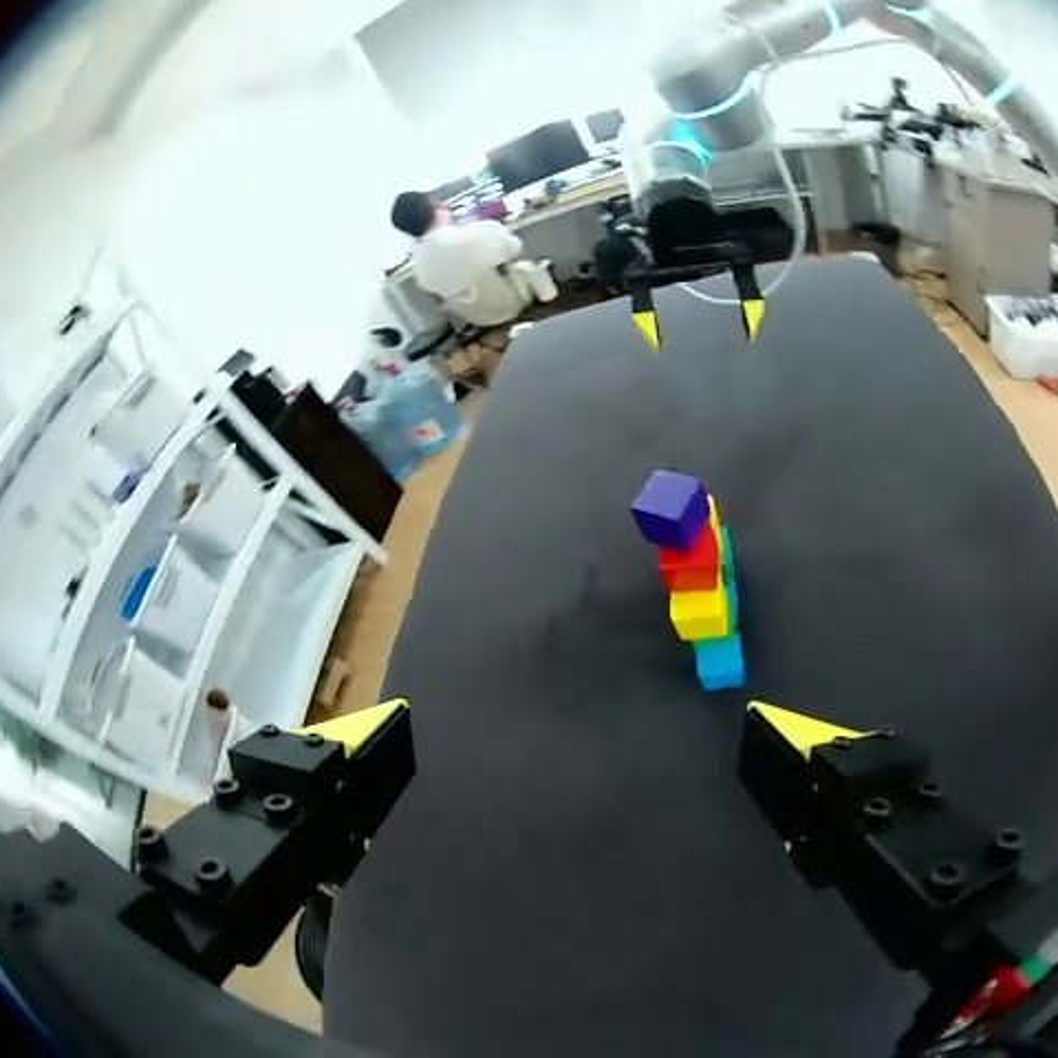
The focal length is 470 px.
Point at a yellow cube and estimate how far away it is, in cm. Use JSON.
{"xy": [697, 611], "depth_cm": 26.3}
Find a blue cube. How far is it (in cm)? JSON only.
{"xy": [717, 655], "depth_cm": 29.7}
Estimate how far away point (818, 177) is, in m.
1.78
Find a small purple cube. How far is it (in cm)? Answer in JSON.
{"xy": [673, 505], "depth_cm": 23.8}
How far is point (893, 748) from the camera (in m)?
0.07
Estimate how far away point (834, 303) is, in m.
0.53
